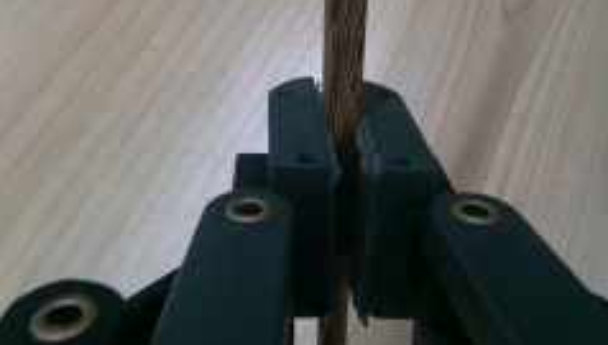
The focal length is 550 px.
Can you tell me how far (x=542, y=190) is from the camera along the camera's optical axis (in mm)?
159

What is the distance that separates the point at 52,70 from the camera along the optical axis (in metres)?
0.181

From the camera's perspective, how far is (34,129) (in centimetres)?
17.1

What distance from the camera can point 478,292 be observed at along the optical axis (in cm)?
6.3

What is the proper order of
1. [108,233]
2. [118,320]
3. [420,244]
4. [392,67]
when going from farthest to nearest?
[392,67], [108,233], [420,244], [118,320]

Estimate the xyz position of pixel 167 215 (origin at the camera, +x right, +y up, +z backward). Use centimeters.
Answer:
(-3.9, -1.2, -15.7)

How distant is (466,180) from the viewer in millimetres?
161

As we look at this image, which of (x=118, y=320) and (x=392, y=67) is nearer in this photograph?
(x=118, y=320)

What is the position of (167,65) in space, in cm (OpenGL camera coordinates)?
(-4.6, 3.6, -18.1)

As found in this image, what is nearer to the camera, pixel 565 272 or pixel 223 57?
pixel 565 272

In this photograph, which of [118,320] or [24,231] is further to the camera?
[24,231]

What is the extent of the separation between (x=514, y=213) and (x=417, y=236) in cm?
1.4

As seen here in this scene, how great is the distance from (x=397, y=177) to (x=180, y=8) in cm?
13.9

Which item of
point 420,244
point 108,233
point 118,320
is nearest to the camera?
point 118,320

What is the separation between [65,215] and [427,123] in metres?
0.110

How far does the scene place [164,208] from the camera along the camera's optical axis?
158mm

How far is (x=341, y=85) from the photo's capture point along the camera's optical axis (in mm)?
86

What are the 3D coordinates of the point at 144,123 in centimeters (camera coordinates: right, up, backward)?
(-5.0, 1.5, -17.1)

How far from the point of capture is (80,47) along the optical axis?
185 mm

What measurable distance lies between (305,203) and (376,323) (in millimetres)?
70

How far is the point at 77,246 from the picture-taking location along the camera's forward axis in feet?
0.504
